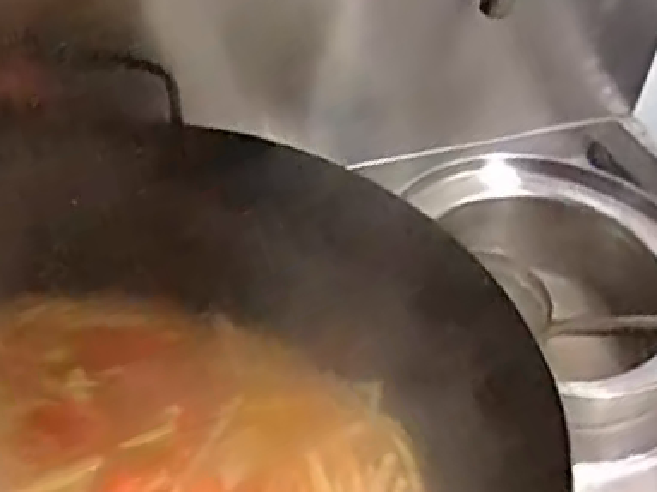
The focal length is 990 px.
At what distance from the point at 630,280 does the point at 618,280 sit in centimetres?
1.2

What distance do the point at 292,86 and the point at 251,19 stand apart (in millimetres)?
94

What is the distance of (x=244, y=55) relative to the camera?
116.9cm

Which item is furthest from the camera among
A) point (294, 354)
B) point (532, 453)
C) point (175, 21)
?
point (175, 21)

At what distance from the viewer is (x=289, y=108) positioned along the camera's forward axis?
1196mm

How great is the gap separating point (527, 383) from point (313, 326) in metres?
0.18

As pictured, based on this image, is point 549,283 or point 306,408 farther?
point 549,283

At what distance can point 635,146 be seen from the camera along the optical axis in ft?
3.77

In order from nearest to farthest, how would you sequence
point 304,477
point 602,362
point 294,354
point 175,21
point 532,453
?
1. point 532,453
2. point 304,477
3. point 294,354
4. point 602,362
5. point 175,21

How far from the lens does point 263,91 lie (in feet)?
3.90

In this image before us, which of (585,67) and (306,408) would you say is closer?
(306,408)

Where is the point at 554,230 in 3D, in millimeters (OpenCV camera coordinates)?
(234, -16, 1031)

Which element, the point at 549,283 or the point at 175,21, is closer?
the point at 549,283

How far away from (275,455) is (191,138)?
0.910ft

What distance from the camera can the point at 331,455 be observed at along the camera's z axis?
692 millimetres

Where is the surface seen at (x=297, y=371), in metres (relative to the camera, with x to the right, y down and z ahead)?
(-0.023, 0.092, 0.743)

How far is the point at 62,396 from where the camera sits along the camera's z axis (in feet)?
2.35

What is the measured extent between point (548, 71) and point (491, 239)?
13.67 inches

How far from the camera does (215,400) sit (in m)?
0.72

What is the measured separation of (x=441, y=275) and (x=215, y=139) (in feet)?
0.83

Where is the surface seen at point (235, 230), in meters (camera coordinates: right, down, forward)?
(-0.072, -0.012, 0.777)

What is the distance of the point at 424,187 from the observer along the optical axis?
0.93 m

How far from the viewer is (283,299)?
75.2cm
